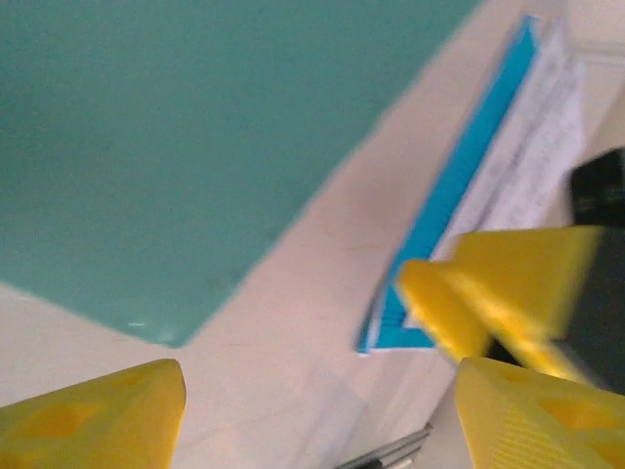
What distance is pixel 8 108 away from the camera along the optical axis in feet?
0.327

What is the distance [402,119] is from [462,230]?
0.179m

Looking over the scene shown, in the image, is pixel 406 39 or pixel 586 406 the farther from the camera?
pixel 406 39

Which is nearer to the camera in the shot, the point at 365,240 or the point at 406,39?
the point at 406,39

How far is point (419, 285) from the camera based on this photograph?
0.635 feet

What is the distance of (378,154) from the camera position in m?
0.222

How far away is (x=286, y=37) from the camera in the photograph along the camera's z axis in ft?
0.485

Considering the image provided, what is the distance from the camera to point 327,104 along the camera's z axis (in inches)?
6.98

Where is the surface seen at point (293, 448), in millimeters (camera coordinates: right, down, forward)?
(-16, 176, 313)

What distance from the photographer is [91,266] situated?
133 mm

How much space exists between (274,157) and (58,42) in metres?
0.087

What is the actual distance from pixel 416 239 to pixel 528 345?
192mm

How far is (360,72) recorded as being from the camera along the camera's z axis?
18.4 centimetres

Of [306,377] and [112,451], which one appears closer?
[112,451]

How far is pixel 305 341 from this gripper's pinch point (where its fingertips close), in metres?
0.165

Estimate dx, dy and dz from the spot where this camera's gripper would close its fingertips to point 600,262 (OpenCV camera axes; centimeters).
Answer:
(8.2, -2.7, 1.7)

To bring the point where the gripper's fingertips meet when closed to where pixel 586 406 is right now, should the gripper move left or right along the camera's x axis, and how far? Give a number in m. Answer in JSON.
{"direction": "right", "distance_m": 0.049}

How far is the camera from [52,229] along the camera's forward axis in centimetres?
11.9

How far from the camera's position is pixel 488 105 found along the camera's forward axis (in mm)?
294

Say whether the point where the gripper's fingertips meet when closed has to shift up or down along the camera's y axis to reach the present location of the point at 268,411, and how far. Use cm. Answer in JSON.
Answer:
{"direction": "down", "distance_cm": 8.6}

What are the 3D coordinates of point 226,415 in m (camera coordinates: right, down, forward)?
(-0.052, 0.108, 0.227)

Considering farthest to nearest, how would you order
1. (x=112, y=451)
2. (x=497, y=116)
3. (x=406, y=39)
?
(x=497, y=116) → (x=406, y=39) → (x=112, y=451)

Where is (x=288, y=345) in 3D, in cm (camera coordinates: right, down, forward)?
(-1.5, 7.0, 24.2)

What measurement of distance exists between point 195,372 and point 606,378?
0.168 metres

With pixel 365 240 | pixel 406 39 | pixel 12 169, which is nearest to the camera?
pixel 12 169

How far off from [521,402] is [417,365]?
0.416 meters

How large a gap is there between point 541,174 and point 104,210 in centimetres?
50.4
